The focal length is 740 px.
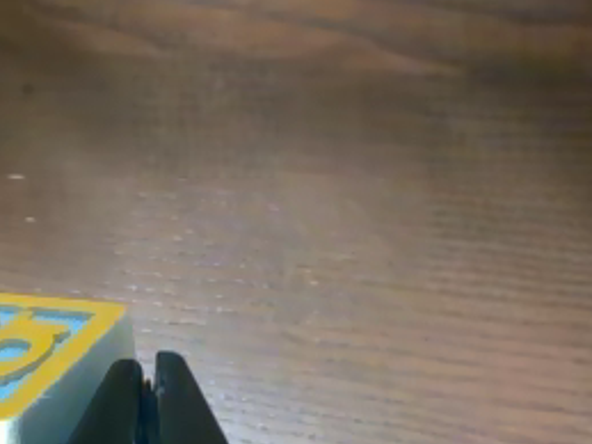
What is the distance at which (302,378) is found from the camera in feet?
0.874

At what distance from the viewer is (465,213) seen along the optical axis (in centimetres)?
27.2

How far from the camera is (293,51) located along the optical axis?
27.7 centimetres

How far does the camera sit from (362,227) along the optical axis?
271 mm

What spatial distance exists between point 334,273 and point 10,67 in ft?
0.482

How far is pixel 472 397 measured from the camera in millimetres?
267

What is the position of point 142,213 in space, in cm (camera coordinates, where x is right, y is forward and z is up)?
(-5.6, 27.1, 0.3)

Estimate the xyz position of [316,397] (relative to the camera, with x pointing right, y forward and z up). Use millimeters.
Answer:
(5, 266, -59)

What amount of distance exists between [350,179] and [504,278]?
5.9cm

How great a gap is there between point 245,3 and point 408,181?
0.088 meters

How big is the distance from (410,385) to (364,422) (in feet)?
0.064

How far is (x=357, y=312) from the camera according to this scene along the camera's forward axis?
26.9 cm

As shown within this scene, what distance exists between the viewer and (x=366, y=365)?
267mm

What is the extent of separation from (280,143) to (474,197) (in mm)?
68

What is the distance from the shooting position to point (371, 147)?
274mm

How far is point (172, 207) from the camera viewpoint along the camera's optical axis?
27.1 centimetres

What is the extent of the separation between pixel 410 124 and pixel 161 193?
0.092 meters

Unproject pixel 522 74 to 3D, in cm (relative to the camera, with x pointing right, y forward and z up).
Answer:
(7.7, 27.7, 5.2)
